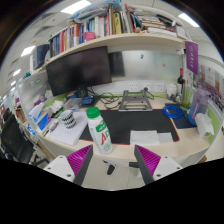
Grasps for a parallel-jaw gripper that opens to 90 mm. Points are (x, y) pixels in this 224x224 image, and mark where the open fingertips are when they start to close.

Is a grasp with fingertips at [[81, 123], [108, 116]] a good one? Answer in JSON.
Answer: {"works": true}

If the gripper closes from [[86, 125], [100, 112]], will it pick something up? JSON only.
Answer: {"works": true}

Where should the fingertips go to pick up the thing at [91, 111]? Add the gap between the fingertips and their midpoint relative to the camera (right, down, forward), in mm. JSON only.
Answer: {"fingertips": [[84, 123], [105, 116]], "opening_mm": 62, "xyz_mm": [-50, 24, 243]}

